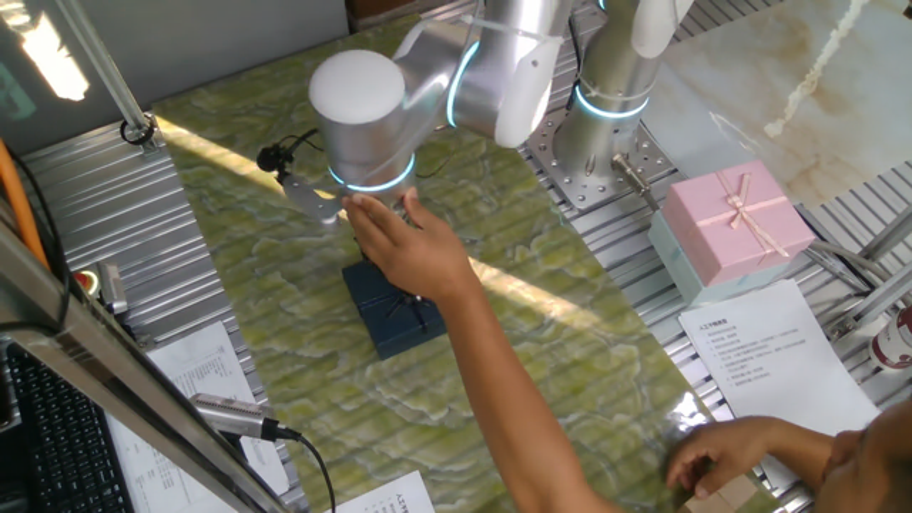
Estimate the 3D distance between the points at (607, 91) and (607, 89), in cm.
0.6
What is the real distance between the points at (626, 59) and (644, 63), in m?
0.032
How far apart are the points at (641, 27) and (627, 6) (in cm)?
3.7
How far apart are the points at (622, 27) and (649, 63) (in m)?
0.085
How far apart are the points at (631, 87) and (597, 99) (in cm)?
6.1
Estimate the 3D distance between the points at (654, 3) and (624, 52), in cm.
10.5
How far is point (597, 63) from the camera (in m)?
1.047
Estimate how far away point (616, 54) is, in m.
1.011
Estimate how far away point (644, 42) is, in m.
0.969
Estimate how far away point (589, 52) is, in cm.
106.2
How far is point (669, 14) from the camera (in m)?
0.935
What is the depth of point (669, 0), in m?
0.906
